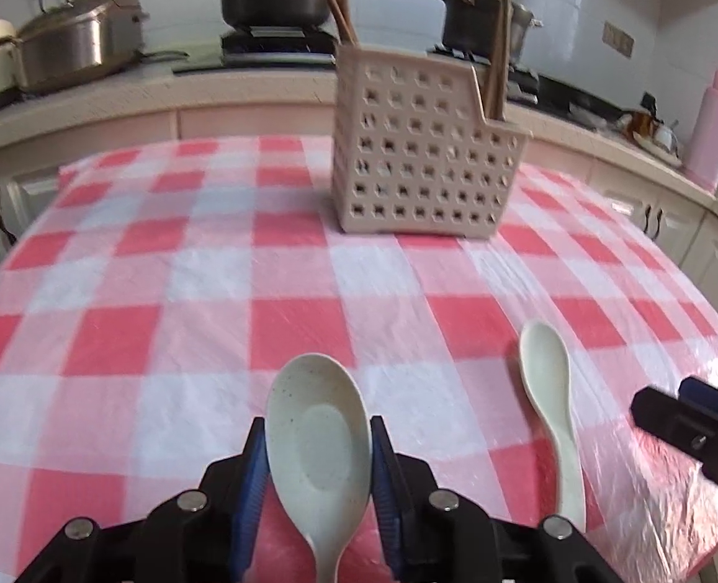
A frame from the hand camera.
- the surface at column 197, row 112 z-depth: 46.0 cm
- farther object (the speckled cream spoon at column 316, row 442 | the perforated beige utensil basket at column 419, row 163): The perforated beige utensil basket
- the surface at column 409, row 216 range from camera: 30.6 cm
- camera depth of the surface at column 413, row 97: 24.2 cm
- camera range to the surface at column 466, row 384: 20.2 cm
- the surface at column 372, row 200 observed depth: 29.1 cm
